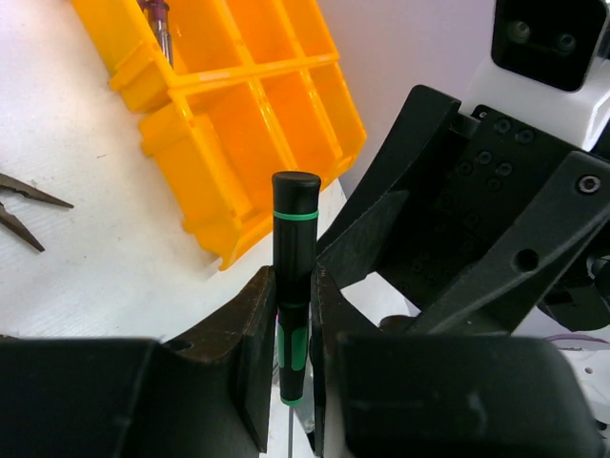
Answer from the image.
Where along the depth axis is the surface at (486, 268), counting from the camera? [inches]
approximately 5.4 inches
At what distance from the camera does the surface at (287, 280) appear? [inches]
approximately 5.4 inches
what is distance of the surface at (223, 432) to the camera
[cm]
approximately 6.5 centimeters
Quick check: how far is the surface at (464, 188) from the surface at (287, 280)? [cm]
approximately 9.5 centimeters
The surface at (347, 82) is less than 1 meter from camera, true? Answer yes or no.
yes
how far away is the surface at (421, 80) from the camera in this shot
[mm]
approximately 595 millimeters
